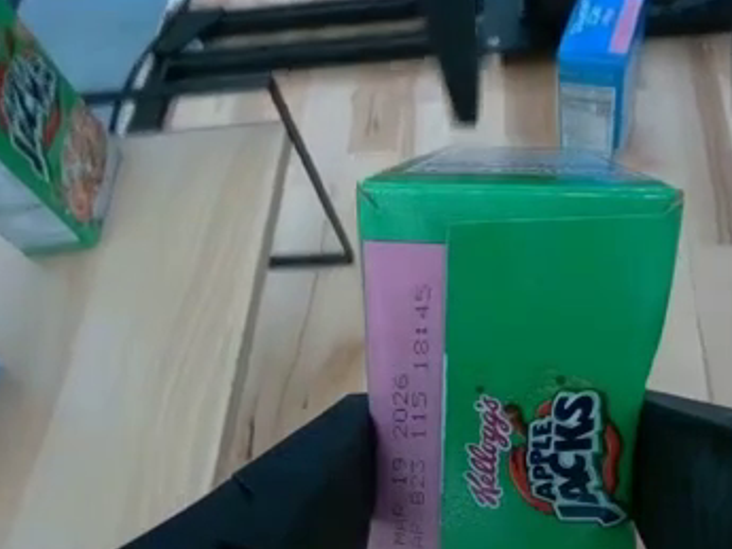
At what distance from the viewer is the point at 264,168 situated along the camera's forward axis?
399 mm

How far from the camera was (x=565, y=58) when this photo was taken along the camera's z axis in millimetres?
430

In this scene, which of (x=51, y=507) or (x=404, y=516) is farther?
(x=51, y=507)

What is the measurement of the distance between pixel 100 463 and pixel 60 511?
26 mm

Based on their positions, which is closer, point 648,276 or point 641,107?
point 648,276

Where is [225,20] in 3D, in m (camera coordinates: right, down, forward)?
(-0.136, -0.251, 0.706)

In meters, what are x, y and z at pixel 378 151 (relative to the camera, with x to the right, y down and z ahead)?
(0.013, -0.104, 0.591)

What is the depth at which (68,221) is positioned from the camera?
37.7cm

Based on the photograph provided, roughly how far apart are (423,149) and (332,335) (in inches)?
7.23

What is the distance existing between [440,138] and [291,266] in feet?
0.54

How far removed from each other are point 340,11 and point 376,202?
0.63 m

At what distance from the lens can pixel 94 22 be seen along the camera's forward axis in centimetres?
222.1

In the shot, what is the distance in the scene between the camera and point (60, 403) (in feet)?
1.13

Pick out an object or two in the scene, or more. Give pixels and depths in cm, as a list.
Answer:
- green cereal box (520, 395): 9.2 cm

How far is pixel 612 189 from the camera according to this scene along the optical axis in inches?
3.42

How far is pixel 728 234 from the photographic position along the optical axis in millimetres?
468

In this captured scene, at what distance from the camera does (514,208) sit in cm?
8.8

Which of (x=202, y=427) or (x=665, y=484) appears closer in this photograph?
(x=665, y=484)
